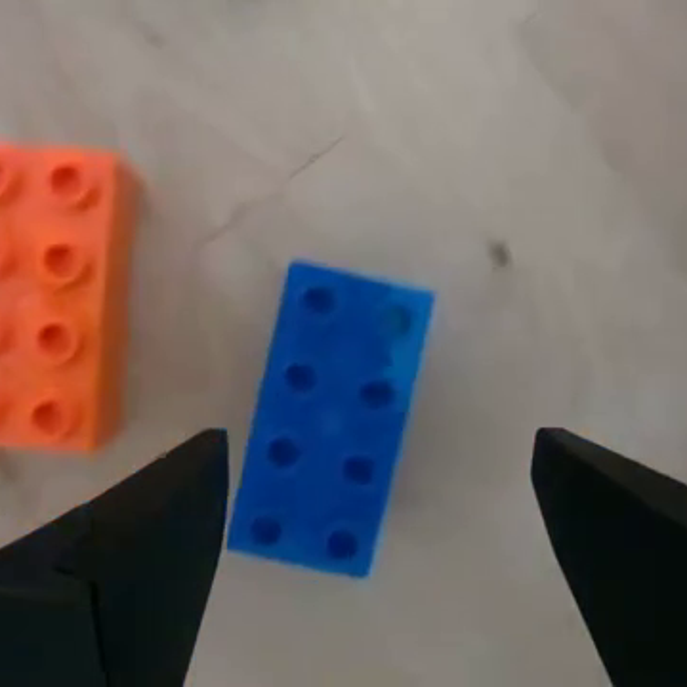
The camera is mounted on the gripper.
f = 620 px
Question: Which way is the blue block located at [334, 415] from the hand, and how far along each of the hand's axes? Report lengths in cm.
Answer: 0.8 cm to the left; 0.1 cm up; 1.4 cm forward

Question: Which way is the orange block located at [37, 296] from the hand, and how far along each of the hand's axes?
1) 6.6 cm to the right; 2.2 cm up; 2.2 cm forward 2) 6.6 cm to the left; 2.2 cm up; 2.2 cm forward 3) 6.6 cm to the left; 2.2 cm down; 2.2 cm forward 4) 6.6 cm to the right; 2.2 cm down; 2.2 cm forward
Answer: 2) 6.6 cm to the left; 2.2 cm up; 2.2 cm forward

